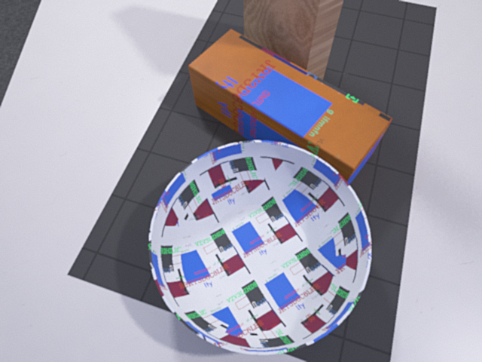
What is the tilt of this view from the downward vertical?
27°
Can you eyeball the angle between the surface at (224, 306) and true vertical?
53°
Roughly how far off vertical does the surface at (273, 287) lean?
90°
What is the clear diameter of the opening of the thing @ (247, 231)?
6.1 inches
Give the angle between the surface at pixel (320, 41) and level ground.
90°
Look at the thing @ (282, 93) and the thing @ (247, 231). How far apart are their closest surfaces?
0.3 inches
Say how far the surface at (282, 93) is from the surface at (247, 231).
5.0 inches
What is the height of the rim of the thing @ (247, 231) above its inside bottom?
2.1 inches
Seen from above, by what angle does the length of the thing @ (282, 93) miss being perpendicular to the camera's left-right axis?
49°
